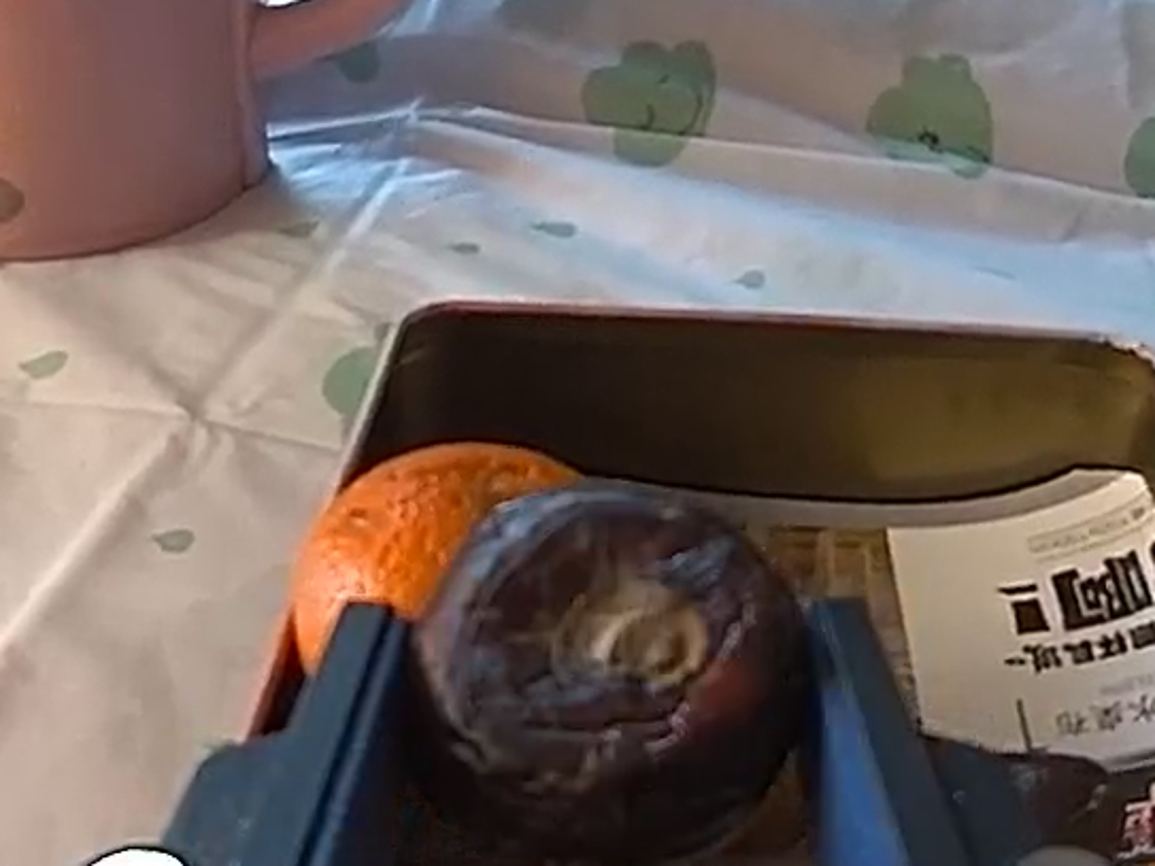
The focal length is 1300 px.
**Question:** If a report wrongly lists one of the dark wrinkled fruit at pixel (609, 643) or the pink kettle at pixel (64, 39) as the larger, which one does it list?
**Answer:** the dark wrinkled fruit

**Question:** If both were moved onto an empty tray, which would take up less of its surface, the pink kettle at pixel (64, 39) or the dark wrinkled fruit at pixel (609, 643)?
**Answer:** the dark wrinkled fruit

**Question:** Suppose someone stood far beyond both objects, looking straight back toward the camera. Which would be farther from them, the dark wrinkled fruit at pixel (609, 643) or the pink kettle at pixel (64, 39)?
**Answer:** the dark wrinkled fruit

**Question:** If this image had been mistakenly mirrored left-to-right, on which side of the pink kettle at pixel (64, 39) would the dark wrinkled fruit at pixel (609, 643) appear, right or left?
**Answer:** left

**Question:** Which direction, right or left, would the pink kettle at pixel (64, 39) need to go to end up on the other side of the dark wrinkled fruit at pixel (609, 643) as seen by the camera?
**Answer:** right

